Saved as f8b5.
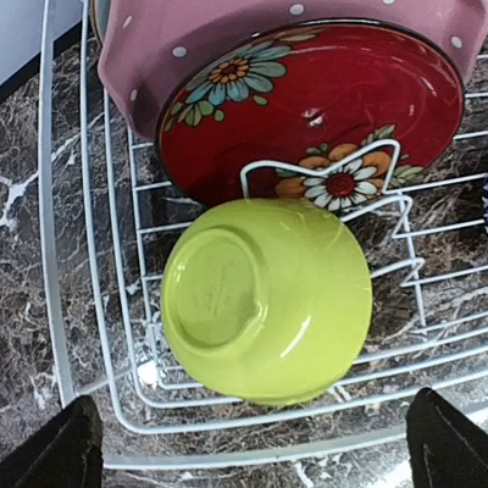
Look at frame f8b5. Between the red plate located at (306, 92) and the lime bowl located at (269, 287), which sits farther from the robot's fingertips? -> The red plate
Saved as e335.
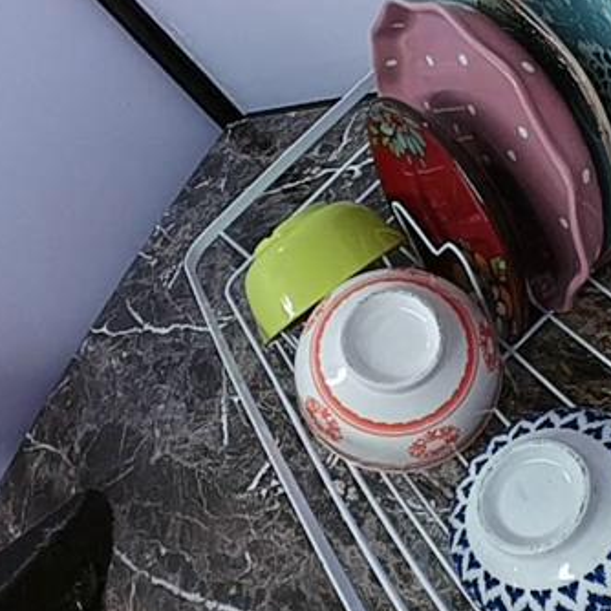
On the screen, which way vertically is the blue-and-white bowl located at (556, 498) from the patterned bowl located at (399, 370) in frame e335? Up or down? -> Down
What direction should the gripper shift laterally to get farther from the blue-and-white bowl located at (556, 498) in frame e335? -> Left
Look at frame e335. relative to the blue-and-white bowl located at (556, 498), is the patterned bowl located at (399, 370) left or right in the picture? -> Left
